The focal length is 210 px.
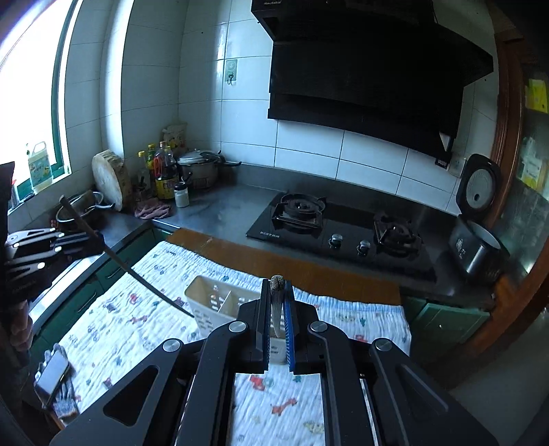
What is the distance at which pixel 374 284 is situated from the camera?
57.1cm

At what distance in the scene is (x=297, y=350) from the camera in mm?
65

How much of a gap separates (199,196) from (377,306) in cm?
90.5

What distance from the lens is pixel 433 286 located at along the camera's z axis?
1.892 ft

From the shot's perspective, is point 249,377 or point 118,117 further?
point 118,117

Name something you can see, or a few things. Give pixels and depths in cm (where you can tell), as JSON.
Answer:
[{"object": "pot", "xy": [199, 168], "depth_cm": 97.7}, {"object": "black two-burner gas hob", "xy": [340, 233]}, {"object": "phone", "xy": [51, 376]}, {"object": "black hood", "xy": [371, 69], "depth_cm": 60.1}, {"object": "round chopping block", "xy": [110, 178], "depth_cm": 69.8}, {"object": "rice cooker", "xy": [477, 240]}]

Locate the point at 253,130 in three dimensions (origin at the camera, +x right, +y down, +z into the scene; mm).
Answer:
(-106, -537, 1005)

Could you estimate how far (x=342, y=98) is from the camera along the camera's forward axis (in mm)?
717

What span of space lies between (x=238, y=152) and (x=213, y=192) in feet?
0.888

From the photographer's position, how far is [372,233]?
2.735 feet

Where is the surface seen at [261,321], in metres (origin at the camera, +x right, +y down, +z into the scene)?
(-0.005, 0.035, 0.080)

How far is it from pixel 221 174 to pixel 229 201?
0.285m

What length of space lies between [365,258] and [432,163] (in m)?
0.633

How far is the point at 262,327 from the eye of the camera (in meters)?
0.076

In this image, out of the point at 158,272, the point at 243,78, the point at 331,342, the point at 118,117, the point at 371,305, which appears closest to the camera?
the point at 331,342

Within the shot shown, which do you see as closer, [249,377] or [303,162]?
[249,377]

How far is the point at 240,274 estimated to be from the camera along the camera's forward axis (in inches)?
22.28

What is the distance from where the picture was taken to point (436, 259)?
0.704m
